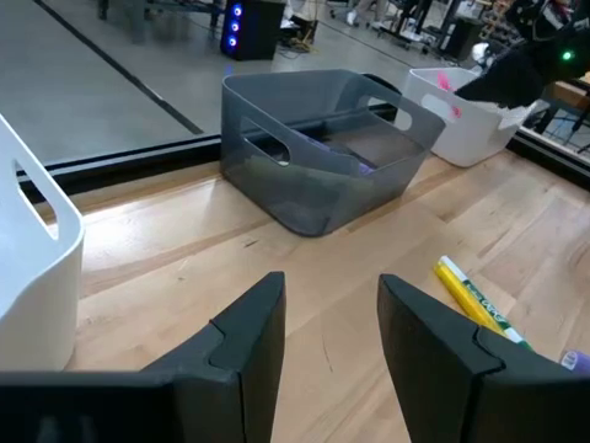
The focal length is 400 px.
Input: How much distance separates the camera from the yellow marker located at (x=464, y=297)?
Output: 30.5 cm.
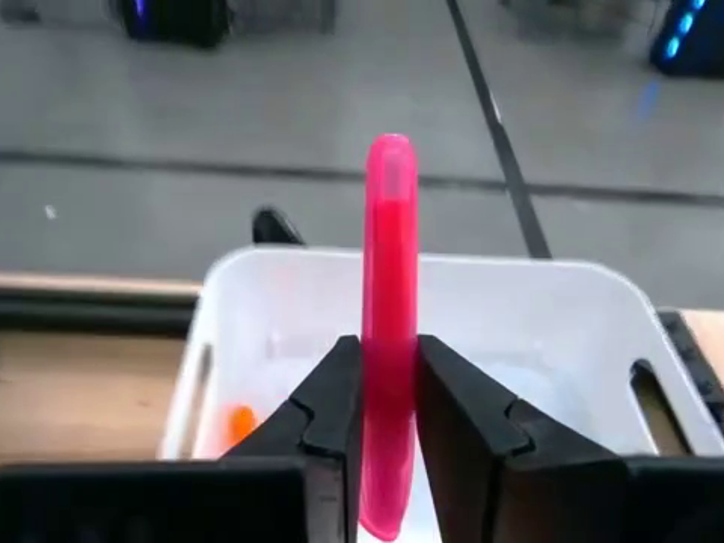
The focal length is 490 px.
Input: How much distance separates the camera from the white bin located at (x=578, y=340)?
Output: 26.0 cm.
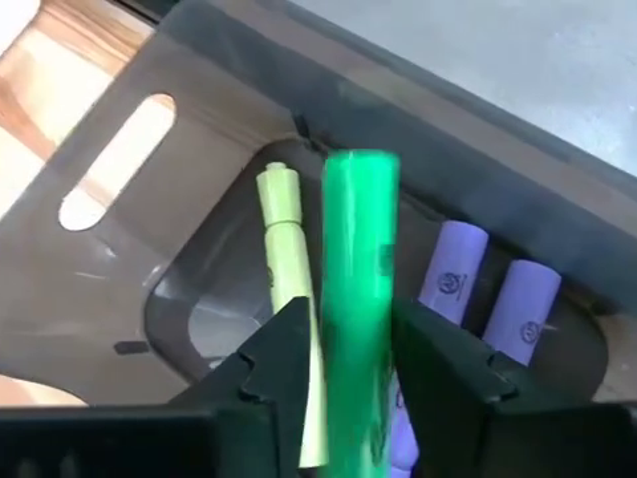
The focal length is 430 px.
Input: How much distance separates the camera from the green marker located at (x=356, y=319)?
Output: 9.5 cm.
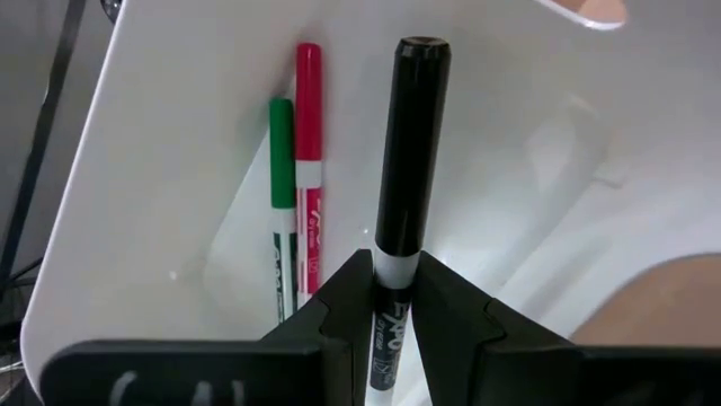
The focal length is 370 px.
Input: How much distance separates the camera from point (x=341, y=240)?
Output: 16.7 cm.
